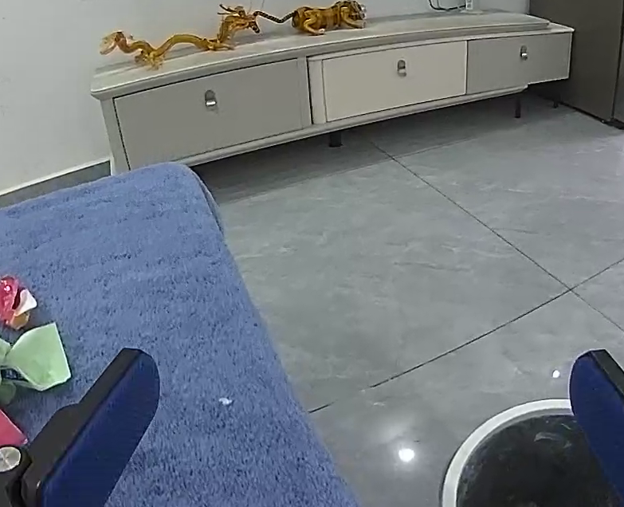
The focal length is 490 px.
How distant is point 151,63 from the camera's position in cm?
130.5

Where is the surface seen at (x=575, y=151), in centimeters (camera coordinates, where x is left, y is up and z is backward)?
(-91.7, 34.7, -151.0)

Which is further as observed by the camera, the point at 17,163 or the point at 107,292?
the point at 17,163

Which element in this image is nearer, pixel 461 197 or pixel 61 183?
pixel 461 197

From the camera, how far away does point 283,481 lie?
0.753 feet

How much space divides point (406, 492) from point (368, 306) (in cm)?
42.7

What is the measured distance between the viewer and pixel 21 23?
4.036ft

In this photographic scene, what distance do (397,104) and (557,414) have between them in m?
1.294

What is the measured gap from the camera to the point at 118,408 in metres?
0.094

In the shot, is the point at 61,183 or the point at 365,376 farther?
the point at 61,183

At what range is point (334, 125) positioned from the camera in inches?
60.07

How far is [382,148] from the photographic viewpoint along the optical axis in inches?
63.79

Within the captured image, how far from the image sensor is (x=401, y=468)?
0.696 m

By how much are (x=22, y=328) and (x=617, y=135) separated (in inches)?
77.34

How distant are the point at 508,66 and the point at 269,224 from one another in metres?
1.103

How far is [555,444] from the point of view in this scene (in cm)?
48.2

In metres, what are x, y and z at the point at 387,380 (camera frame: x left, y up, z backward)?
(-0.130, -0.227, -0.843)

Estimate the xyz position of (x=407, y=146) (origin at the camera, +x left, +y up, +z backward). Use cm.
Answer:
(-32.6, 36.7, -163.2)

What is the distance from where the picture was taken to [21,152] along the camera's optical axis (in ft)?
4.778

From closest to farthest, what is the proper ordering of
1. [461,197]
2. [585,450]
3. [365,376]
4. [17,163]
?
[585,450] → [365,376] → [461,197] → [17,163]

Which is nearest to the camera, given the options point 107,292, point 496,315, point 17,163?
point 107,292

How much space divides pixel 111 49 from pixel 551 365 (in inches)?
54.60

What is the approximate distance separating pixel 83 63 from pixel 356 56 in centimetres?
89.0
